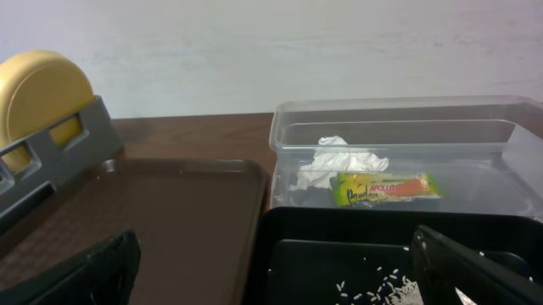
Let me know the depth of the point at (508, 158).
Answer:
37 centimeters
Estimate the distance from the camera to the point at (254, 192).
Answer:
38 centimeters
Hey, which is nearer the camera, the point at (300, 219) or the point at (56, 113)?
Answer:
the point at (300, 219)
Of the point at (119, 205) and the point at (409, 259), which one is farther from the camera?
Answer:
the point at (119, 205)
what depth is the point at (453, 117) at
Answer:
37 centimeters
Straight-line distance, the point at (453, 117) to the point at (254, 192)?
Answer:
29 centimeters
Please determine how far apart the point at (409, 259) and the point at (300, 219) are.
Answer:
11 centimeters
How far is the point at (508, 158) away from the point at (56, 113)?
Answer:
64 centimeters
